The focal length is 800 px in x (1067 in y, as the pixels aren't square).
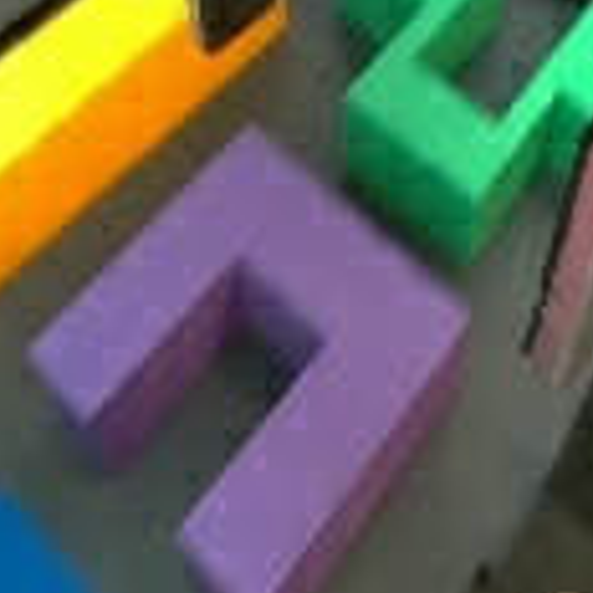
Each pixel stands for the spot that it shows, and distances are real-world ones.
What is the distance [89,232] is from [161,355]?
7.6 cm

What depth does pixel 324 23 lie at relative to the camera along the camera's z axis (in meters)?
0.37

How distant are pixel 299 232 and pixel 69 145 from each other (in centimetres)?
9.3

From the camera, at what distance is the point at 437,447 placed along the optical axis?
0.27 metres

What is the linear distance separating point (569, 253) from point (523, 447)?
0.516 ft

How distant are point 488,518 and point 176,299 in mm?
114

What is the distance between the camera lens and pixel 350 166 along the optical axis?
0.32 metres

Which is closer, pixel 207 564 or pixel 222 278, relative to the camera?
pixel 207 564

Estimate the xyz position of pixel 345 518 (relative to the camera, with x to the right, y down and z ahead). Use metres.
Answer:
(0.015, 0.050, 0.239)

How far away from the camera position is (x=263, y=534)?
8.83 inches

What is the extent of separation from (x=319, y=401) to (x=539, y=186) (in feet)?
0.43

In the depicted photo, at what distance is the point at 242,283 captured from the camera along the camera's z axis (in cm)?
27.7

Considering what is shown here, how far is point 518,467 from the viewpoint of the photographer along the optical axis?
0.862ft

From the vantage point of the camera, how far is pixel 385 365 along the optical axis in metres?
0.25

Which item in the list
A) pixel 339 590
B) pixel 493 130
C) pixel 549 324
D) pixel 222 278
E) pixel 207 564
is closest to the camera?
pixel 549 324

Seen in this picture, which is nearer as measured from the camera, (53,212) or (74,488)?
(74,488)

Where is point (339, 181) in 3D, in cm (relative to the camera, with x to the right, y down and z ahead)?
(1.8, -3.5, 32.3)

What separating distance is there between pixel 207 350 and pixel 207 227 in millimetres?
32

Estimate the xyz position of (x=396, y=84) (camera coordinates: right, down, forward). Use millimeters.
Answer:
(38, -60, 304)

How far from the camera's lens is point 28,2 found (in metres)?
0.37

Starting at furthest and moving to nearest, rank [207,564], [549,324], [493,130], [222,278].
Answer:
[493,130]
[222,278]
[207,564]
[549,324]

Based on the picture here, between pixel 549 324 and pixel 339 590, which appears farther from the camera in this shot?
pixel 339 590

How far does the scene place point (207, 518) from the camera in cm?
22.7
